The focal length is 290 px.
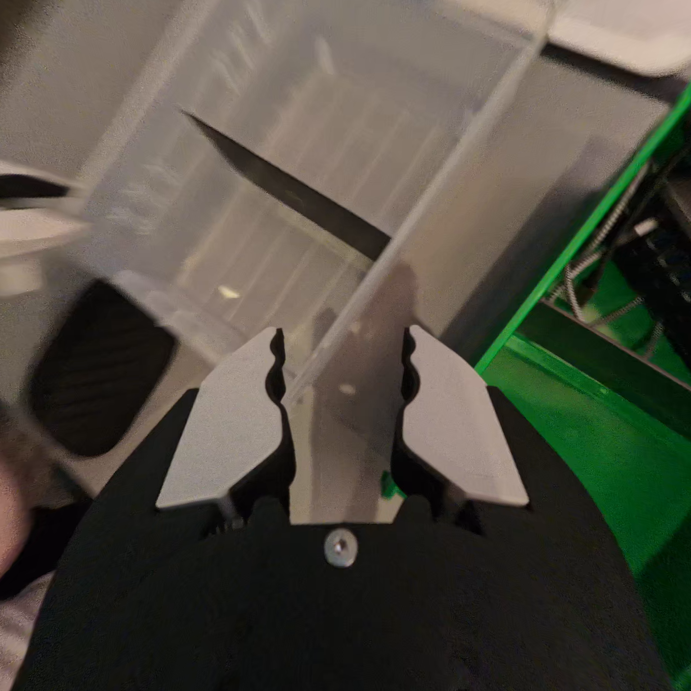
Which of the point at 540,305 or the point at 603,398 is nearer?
the point at 540,305

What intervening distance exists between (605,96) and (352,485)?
38.7 cm

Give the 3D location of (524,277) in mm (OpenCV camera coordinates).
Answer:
(148, -56, 240)

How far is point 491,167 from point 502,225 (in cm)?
5.2

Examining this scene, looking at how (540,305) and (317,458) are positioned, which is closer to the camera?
(540,305)

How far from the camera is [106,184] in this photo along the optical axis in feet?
0.714

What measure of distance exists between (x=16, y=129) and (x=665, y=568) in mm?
777

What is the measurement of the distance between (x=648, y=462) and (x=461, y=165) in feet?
0.910

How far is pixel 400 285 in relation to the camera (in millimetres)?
259

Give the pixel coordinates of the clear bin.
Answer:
[411, 231]

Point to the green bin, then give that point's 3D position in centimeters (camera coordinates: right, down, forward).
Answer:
[583,419], at (18.5, 5.7, 22.6)

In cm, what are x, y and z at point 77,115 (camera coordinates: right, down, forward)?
(-31.4, -27.0, 34.1)

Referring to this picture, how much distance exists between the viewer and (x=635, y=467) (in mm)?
217

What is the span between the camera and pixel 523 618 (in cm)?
4.2

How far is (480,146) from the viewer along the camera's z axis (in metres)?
0.252

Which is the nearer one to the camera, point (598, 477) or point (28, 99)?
point (598, 477)

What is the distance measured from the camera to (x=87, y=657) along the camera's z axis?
0.128 ft

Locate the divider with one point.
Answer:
(291, 194)

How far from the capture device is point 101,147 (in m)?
0.331

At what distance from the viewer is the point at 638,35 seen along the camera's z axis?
0.230m
